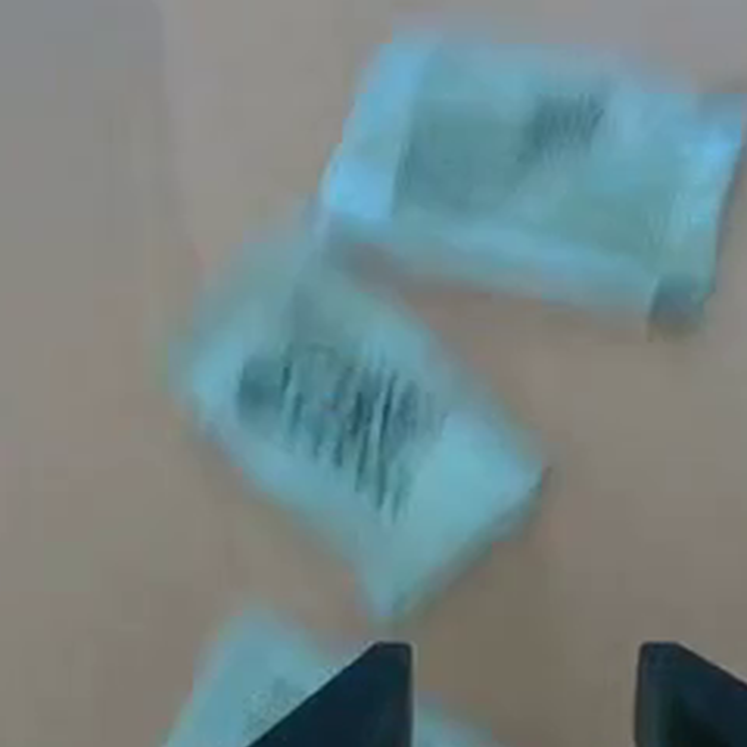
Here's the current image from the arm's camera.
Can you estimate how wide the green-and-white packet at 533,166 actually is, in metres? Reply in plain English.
A grasp on the green-and-white packet at 533,166 requires a jaw opening of about 0.039 metres.
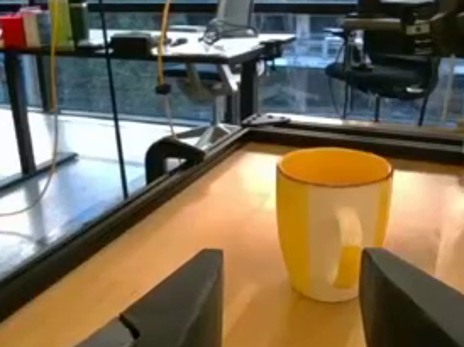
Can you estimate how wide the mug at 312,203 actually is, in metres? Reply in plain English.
A grasp on the mug at 312,203 requires a jaw opening of about 0.079 metres.
